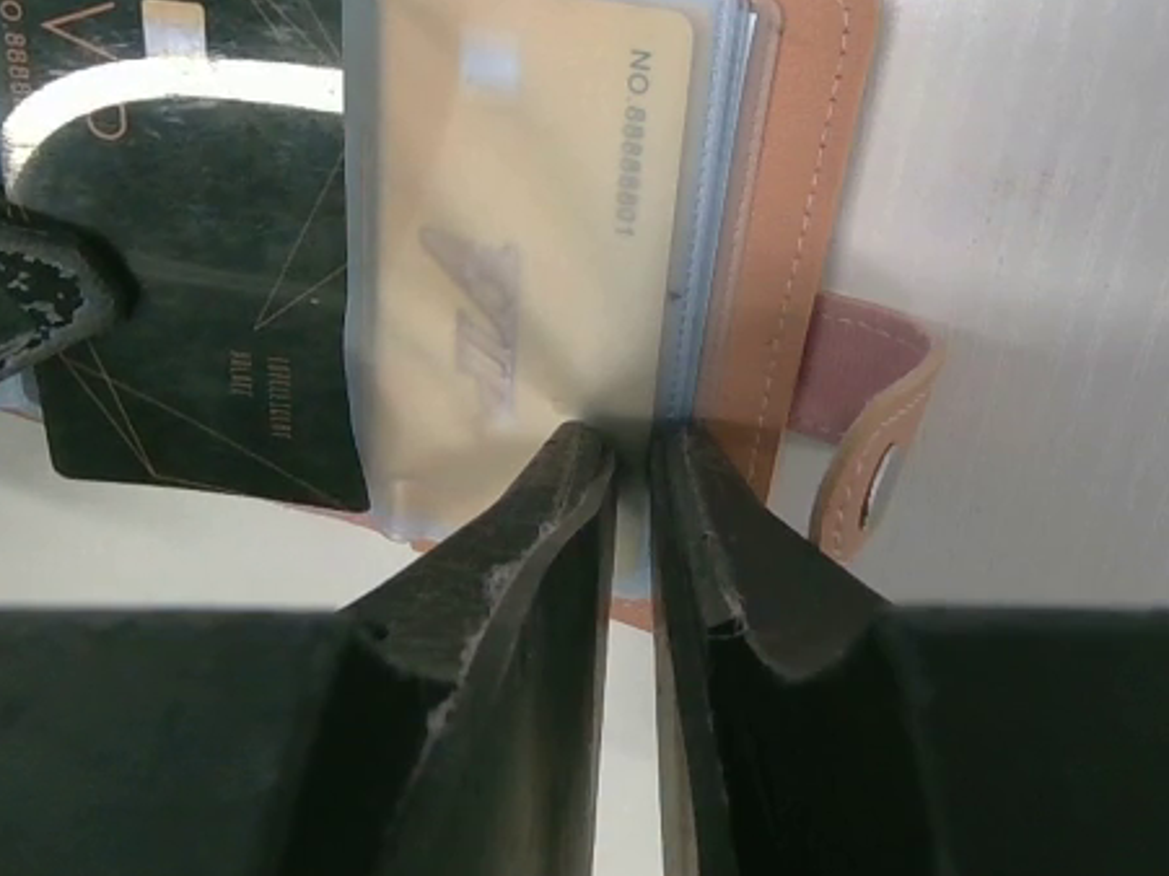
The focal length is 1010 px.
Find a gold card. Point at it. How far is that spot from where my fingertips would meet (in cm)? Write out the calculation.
Where the fingertips would meet: pixel (646, 447), depth ≈ 14.9 cm
Gold card: pixel (519, 167), depth ≈ 13.7 cm
Forward = object depth - fingertip depth = 13.7 - 14.9 = -1.2 cm
Right of the fingertips ≈ -1.7 cm
Down from the fingertips ≈ -4.0 cm
Straight-line distance = √(forward² + right² + down²) = √((-1.2)² + (-1.7)² + (-4.0)²) = 4.5 cm
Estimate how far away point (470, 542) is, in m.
0.093
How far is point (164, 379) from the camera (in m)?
0.155
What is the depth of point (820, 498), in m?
0.144
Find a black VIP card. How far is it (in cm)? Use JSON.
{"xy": [216, 392], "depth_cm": 15.6}
